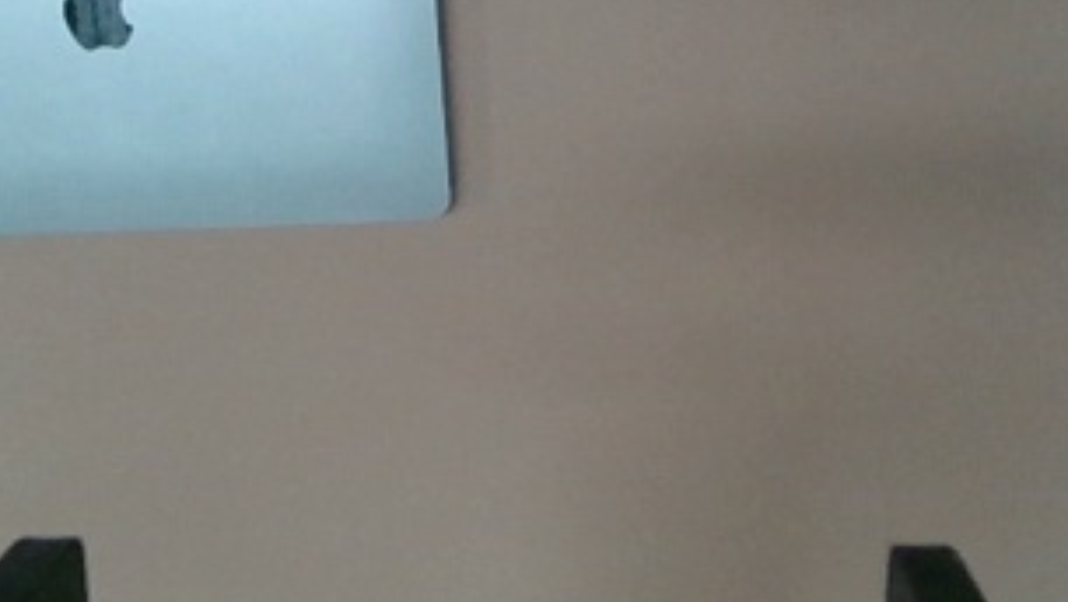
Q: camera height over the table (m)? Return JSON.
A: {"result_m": 0.60}
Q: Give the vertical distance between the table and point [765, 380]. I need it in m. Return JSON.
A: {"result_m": 0.00}
